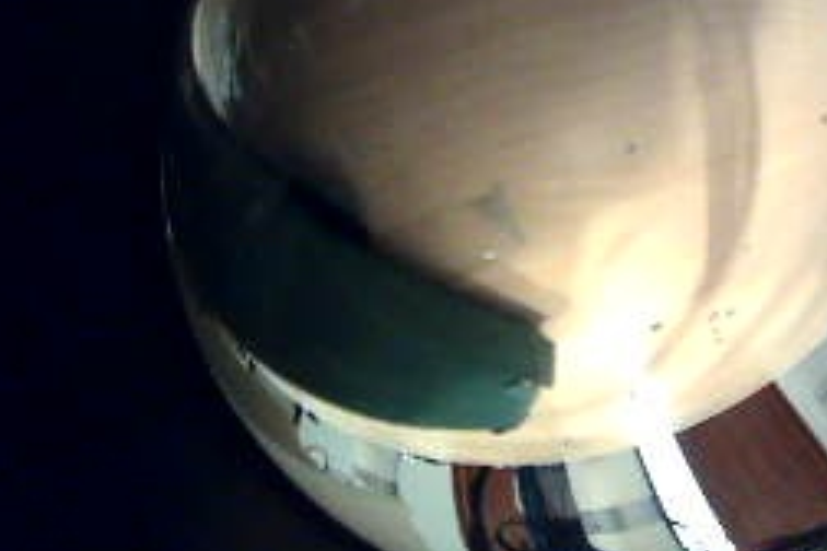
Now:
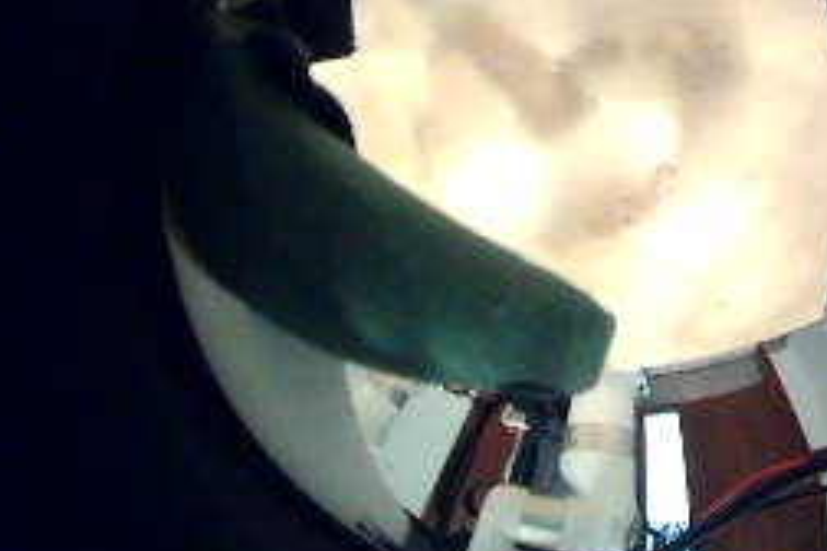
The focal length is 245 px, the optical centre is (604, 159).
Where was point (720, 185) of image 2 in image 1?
[797, 296]
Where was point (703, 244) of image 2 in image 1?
[746, 365]
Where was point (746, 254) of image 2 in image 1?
[791, 343]
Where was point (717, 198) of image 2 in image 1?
[785, 314]
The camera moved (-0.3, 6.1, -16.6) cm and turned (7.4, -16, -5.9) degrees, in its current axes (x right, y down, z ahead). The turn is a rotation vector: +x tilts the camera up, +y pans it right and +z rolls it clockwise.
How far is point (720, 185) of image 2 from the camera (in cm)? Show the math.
In image 1: (797, 296)
Lens distortion: too large to triangulate
Estimated depth ~ 21.7 cm
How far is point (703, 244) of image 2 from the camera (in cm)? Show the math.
In image 1: (746, 365)
Lens distortion: too large to triangulate
Estimated depth ~ 23.0 cm
